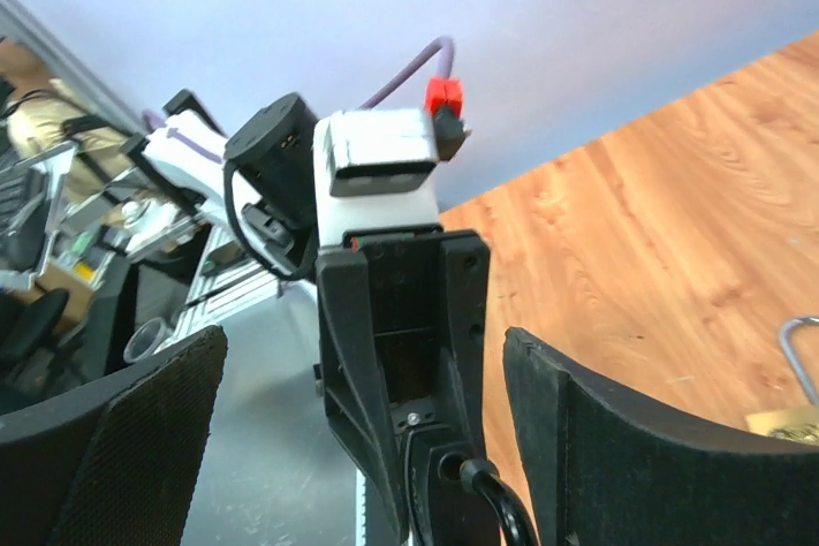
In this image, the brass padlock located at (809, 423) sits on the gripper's right.
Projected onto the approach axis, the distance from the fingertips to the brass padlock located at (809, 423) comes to 7.0 cm.
